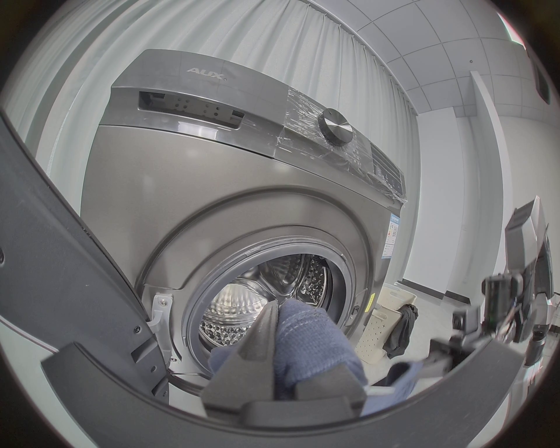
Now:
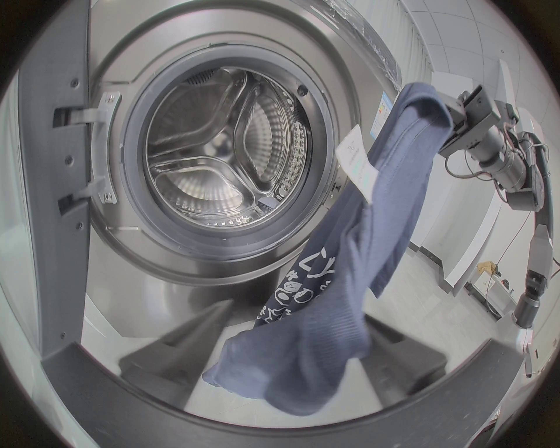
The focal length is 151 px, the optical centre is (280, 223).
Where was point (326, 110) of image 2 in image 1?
[344, 267]
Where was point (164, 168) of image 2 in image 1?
hidden
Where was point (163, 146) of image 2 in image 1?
hidden
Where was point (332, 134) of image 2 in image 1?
[350, 280]
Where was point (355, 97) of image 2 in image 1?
[368, 240]
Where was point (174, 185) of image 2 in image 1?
hidden
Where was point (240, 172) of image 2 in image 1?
[264, 283]
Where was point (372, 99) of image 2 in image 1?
[382, 230]
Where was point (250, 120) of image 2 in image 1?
hidden
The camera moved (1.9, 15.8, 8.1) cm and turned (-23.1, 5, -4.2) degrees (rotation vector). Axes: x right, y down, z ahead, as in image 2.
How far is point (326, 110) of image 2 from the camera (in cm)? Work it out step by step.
Match in image 1: (344, 267)
Lens distortion: too large to triangulate
Depth by eye ≈ 20.1 cm
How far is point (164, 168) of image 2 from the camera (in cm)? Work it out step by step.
Match in image 1: hidden, so can't triangulate
Depth by eye ≈ 36.3 cm
